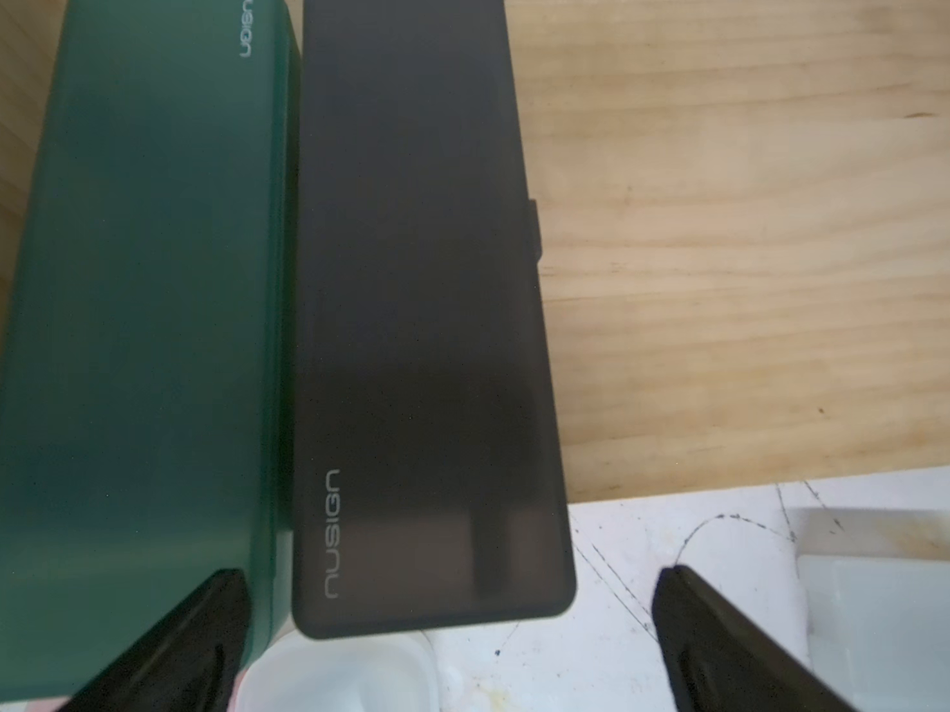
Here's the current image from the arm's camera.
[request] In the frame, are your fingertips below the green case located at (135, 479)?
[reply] Yes.
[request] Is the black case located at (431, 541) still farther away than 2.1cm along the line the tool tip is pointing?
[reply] No
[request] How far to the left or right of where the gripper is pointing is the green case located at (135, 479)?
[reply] I'd say 7.7cm to the left.
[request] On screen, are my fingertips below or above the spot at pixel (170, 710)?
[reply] In the photo, the fingertips are above the spot at pixel (170, 710).
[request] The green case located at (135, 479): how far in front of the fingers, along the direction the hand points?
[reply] Estimated 1.8cm.
